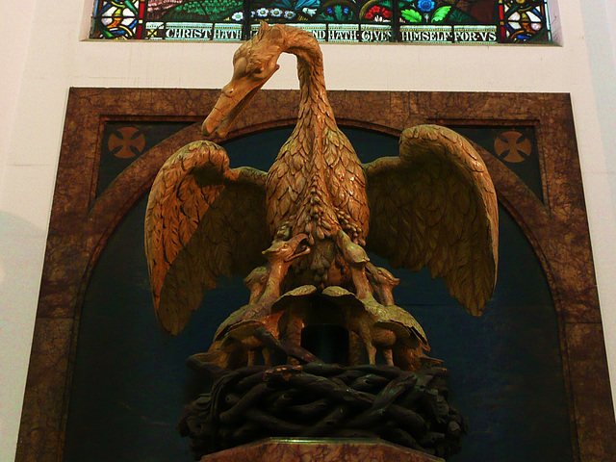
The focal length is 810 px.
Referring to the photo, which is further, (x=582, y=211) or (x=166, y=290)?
(x=582, y=211)

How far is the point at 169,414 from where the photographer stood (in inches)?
127

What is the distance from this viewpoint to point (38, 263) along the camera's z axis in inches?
135

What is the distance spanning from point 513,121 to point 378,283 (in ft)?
4.61

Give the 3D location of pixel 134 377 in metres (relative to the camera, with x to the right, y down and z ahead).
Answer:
(-0.70, 0.60, 3.29)

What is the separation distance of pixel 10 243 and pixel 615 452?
2.60 m

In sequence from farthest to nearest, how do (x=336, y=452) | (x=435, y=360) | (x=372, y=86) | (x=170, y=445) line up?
(x=372, y=86), (x=170, y=445), (x=435, y=360), (x=336, y=452)

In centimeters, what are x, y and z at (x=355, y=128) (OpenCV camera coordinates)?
(22, -47, 371)

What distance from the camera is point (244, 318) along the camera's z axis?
8.20 ft

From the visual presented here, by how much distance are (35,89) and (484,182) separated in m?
2.20

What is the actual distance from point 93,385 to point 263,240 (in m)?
0.91

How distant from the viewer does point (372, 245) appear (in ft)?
10.5

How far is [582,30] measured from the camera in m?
3.86

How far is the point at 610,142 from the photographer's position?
12.0 feet

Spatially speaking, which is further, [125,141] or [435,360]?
[125,141]

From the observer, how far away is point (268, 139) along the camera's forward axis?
3.70m

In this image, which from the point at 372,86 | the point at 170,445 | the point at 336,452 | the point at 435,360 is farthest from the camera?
the point at 372,86

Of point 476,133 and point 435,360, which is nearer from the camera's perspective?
point 435,360

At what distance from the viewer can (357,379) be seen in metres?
2.23

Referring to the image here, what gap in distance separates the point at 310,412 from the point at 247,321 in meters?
0.41

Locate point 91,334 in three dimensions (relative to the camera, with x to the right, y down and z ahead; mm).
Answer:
(-892, 427, 3344)

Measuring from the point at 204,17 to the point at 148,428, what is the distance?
80.8 inches

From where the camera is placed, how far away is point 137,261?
349 centimetres
